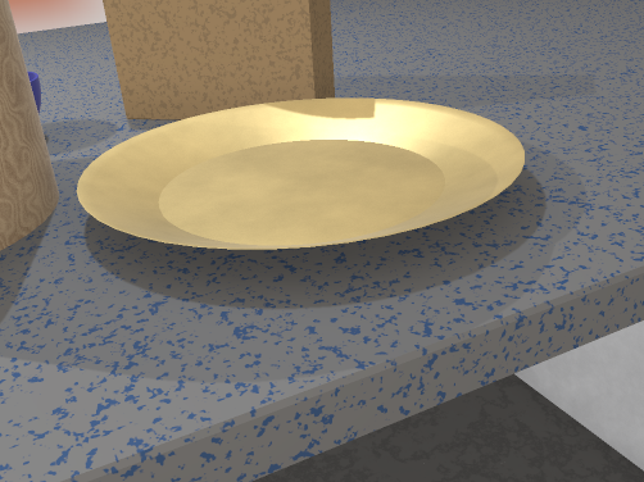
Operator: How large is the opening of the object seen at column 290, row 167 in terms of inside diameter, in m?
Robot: Roughly 0.247m
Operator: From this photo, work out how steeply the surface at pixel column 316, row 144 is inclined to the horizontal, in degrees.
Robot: Roughly 2°
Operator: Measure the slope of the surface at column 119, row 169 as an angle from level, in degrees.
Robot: Roughly 25°
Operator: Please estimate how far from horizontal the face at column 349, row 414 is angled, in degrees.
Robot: Roughly 90°
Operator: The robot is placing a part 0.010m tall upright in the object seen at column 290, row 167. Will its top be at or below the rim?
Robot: Yes
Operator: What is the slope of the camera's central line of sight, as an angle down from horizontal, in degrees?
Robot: Roughly 26°
